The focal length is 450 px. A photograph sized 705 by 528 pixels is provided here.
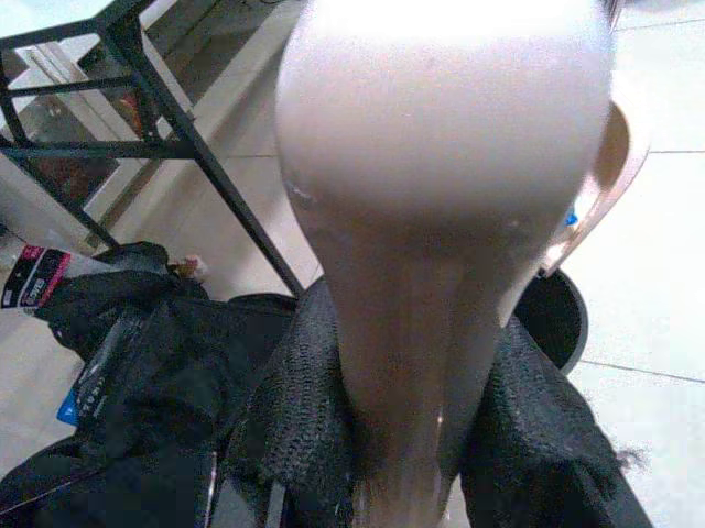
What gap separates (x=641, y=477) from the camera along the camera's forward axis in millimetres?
651

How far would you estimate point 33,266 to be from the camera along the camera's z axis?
86.8cm

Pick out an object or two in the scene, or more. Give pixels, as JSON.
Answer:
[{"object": "pale broom stick", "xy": [440, 198]}]

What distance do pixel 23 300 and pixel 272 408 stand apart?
1037mm

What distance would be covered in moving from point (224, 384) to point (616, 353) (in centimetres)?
64.6

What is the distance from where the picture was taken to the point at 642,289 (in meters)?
0.809

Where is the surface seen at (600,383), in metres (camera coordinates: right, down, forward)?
(0.406, 0.194, 0.741)

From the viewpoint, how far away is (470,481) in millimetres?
65

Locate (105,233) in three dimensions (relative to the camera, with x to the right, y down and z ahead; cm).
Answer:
(-66.7, -8.7, 120.5)

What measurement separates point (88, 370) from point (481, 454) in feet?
2.927

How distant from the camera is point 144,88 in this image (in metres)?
0.585

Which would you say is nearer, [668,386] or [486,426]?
[486,426]

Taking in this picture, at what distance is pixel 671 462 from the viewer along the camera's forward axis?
0.650m

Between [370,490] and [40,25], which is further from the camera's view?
[40,25]

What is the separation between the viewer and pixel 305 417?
0.056m

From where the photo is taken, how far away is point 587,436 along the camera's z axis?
0.057 m

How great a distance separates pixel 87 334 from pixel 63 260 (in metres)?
0.155

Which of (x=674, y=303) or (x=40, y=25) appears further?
(x=674, y=303)
